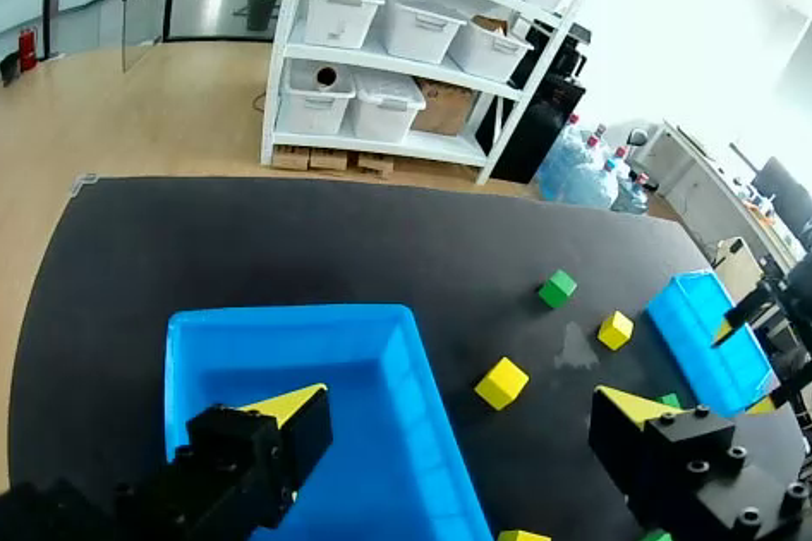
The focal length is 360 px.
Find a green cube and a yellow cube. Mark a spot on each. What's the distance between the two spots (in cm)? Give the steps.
Green cube: at (558, 287), depth ≈ 40.4 cm
Yellow cube: at (505, 380), depth ≈ 29.4 cm
Difference in the image plane ≈ 10.3 cm
Depth difference = 40.4 − 29.4 = 11.0 cm
Total distance = √(difference in the image plane² + depth difference²) = √(10.3² + 11.0²) = 15.1 cm
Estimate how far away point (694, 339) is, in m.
0.419
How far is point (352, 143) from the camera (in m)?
1.454
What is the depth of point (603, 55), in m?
2.129
